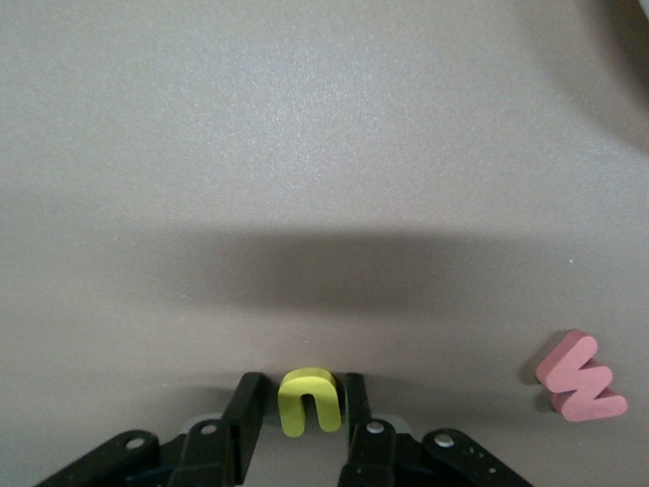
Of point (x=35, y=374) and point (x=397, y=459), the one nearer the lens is point (x=397, y=459).
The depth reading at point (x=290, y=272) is 0.149 m.
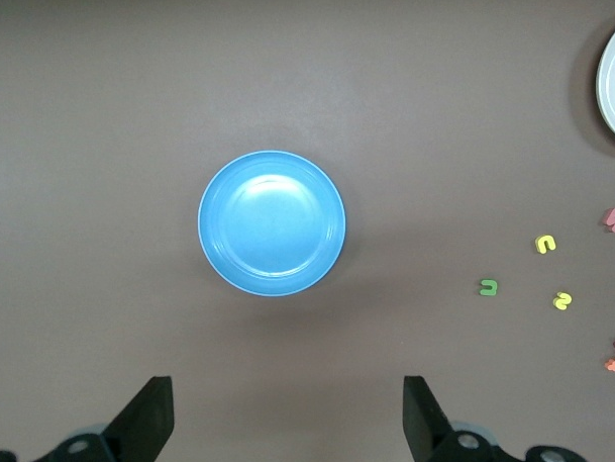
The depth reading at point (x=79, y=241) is 0.551 m.
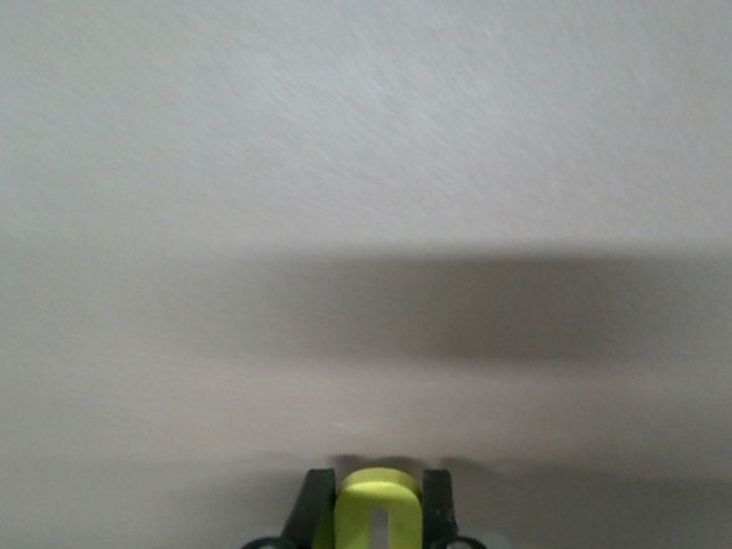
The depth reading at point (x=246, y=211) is 0.165 m.
